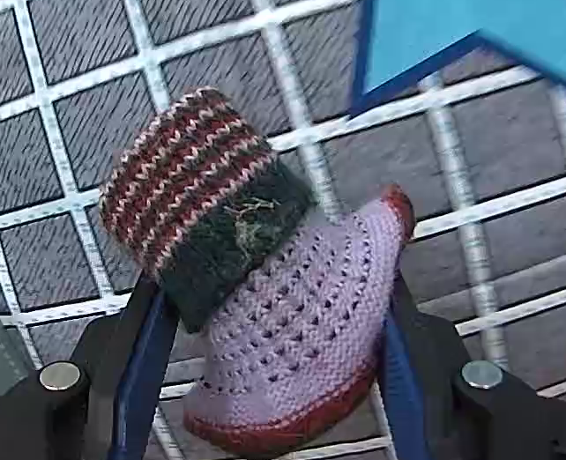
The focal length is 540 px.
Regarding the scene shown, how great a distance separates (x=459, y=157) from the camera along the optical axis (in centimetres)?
17.0

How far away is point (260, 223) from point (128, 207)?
25 mm

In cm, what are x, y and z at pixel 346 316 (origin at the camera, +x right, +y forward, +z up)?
(1.1, 9.6, -1.6)

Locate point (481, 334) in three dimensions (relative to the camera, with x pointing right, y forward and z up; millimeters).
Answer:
(71, 185, -40)

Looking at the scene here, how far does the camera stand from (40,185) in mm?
190

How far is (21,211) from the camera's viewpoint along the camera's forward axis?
194 millimetres

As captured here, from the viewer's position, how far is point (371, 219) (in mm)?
109

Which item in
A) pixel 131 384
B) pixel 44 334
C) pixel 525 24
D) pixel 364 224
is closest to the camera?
pixel 131 384

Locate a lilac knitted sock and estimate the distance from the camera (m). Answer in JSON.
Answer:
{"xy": [282, 329], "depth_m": 0.096}

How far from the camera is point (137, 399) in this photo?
3.26 inches

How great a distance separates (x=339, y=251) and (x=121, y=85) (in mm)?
113

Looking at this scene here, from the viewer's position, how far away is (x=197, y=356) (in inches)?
7.89

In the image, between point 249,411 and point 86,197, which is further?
point 86,197

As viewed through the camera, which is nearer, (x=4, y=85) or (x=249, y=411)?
(x=249, y=411)

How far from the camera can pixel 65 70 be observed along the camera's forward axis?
0.177 m

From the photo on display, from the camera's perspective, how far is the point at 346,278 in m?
0.099

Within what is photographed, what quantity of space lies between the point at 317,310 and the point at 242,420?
0.083ft

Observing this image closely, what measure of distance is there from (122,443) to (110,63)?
0.140 m
